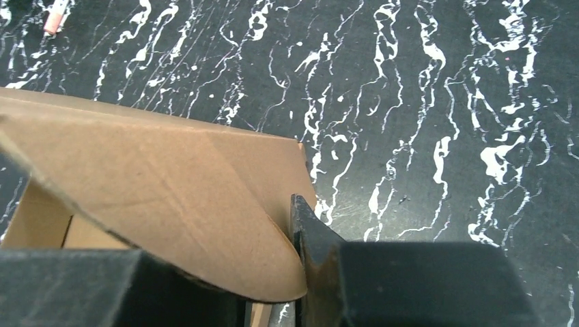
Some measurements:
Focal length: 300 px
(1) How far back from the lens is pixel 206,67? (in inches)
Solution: 15 inches
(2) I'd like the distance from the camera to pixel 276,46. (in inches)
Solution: 14 inches
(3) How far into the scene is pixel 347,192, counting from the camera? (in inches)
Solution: 12 inches
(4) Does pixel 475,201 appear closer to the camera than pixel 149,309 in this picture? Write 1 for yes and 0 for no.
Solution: 0
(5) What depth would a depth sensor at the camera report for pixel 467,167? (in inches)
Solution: 12 inches
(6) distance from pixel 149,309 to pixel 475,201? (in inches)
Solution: 13 inches
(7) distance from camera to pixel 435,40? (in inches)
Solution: 14 inches
